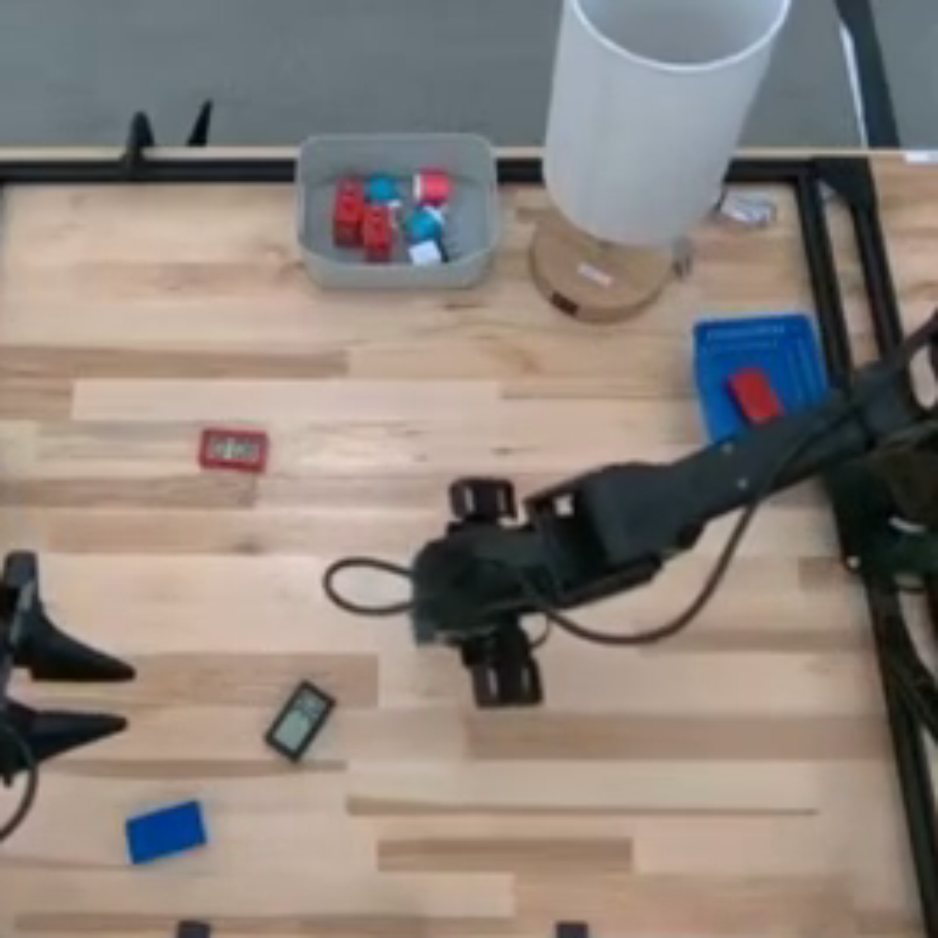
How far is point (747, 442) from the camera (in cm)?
70.0
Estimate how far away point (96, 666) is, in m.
0.716
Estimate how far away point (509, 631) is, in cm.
87.2
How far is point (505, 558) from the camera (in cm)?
74.7
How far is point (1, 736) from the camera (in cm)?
64.9
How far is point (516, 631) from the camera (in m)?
0.883
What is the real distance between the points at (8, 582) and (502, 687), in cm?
37.0
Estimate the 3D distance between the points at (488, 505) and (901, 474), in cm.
33.0
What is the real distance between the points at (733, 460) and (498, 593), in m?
0.178
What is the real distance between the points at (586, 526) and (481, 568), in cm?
7.7
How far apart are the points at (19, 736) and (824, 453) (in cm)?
50.8
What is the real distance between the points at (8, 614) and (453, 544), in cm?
30.0
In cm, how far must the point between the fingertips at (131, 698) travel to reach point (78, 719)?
3.7
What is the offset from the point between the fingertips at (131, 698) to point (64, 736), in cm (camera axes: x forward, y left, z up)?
-2.9, 3.4, -1.4
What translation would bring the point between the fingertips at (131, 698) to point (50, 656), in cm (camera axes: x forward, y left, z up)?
0.8, 5.4, 2.4
